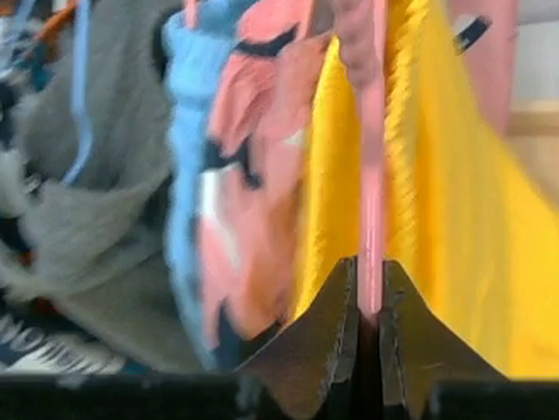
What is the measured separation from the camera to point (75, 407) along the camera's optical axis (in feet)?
0.143

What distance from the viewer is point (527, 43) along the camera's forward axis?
2.443ft

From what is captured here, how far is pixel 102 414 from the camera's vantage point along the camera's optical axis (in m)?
0.043

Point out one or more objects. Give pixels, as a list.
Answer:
- pink hanger (370,182)

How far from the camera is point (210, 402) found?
4.2 centimetres

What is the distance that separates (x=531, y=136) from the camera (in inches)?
26.97

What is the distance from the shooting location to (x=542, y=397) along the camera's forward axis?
4.1cm

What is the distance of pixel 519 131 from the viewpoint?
0.688m

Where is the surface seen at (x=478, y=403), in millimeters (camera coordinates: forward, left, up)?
(40, -12, -12)

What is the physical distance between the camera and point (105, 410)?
43 mm
